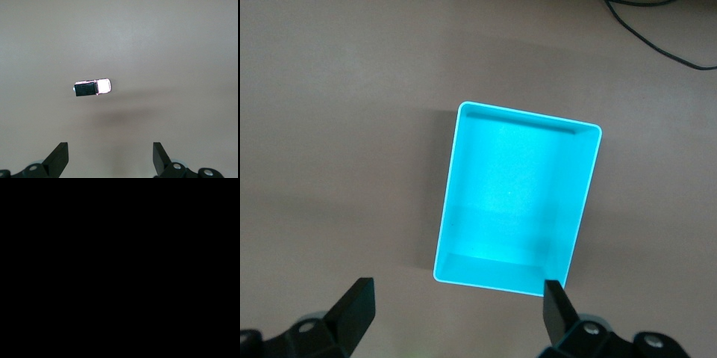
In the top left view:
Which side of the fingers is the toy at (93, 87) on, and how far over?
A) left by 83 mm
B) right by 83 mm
A)
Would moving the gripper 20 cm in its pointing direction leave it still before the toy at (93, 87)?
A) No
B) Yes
B)
